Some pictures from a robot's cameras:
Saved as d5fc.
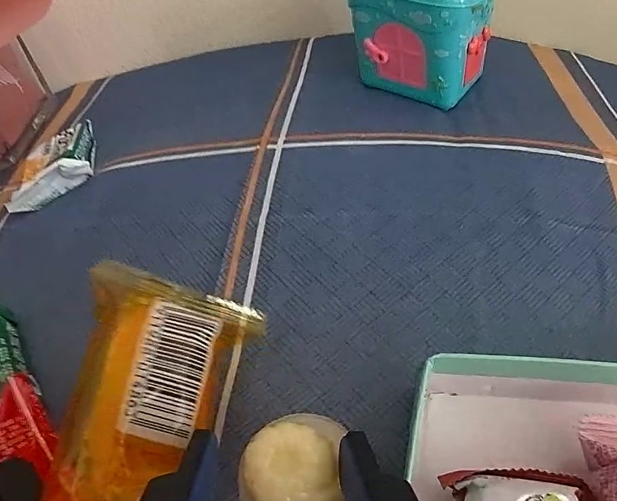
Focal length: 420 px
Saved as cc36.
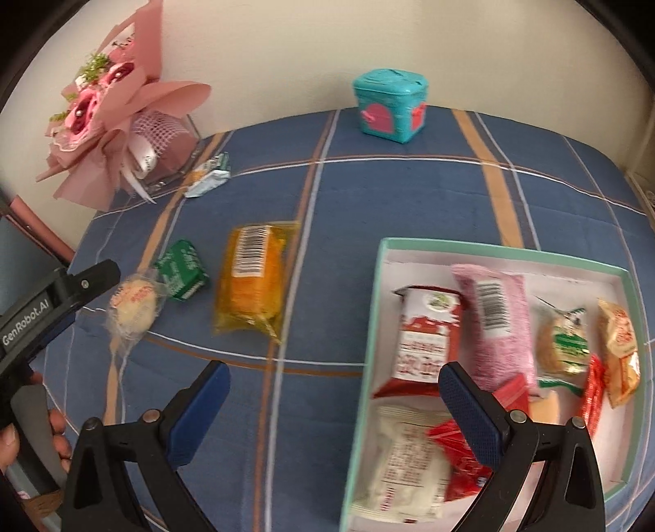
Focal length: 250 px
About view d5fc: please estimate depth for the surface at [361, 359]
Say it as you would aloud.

sixteen centimetres

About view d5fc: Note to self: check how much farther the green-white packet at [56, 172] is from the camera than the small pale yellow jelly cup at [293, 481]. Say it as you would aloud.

thirteen centimetres

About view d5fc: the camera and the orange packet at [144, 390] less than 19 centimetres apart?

yes

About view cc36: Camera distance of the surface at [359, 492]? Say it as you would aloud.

twelve centimetres

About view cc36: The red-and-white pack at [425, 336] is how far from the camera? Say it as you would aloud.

fifteen centimetres

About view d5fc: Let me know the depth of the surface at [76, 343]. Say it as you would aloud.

eighteen centimetres

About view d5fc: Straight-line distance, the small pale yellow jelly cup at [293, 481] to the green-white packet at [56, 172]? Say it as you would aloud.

twenty-four centimetres

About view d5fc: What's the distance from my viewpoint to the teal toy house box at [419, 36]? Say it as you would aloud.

twenty-two centimetres

